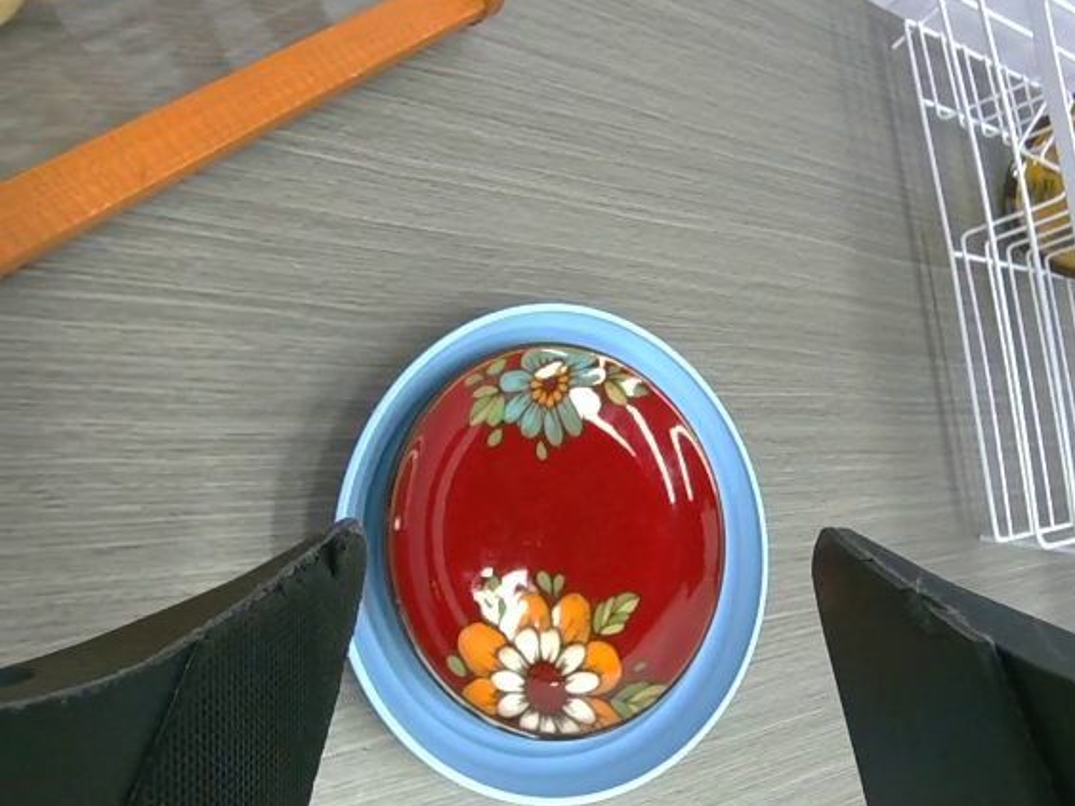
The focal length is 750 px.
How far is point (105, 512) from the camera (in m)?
0.236
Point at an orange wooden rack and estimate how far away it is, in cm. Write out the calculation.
Position in the image: (79, 190)
Opposite edges: (224, 77), (256, 136)
Apparent size = √((256 - 224)² + (136 - 77)²) = 67 px
True size ≈ 2.2 cm
Distance from the camera = focal length · true size / apparent size = 750 · 2.2 / 67 = 24.6 cm
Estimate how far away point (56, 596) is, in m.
0.225
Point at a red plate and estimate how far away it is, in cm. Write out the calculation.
Position in the image: (558, 549)
Opposite edges: (555, 346), (555, 736)
Apparent size = 736 - 346 = 390 px
True size ≈ 15.4 cm
Distance from the camera = focal length · true size / apparent size = 750 · 15.4 / 390 = 29.6 cm
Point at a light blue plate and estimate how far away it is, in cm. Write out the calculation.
Position in the image: (541, 772)
Opposite edges: (531, 307), (577, 803)
Apparent size = √((577 - 531)² + (803 - 307)²) = 498 px
True size ≈ 19.3 cm
Distance from the camera = focal length · true size / apparent size = 750 · 19.3 / 498 = 29.1 cm
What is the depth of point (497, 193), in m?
0.335
